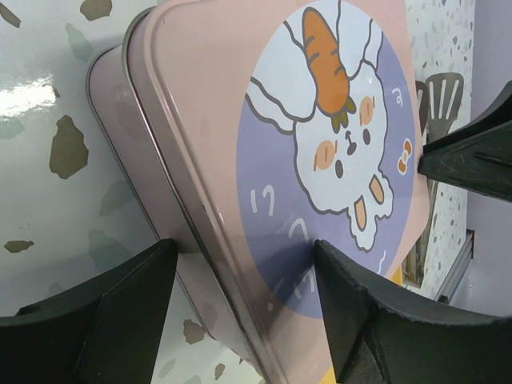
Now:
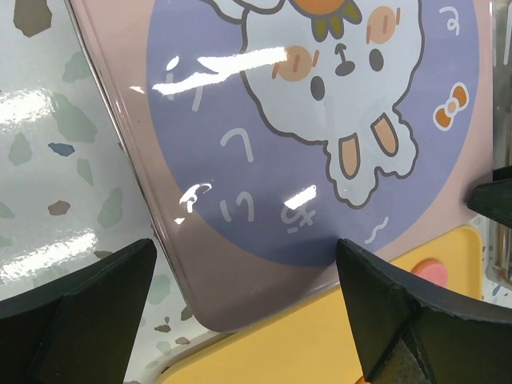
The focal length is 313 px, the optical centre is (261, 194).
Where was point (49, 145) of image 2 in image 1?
hidden
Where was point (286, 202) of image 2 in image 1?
hidden
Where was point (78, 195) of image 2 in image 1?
hidden
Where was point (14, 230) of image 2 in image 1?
out of view
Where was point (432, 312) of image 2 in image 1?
on the gripper
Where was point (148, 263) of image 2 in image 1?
on the gripper
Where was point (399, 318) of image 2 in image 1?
on the gripper
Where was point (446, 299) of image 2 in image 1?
on the gripper
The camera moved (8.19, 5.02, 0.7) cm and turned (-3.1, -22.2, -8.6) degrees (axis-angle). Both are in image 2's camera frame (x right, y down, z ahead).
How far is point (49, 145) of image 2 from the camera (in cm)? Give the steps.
Same point in image 1: hidden, so can't triangulate
Estimated depth: about 15.5 cm
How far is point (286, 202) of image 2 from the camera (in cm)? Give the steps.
Same point in image 1: hidden, so can't triangulate
Estimated depth: about 13.6 cm
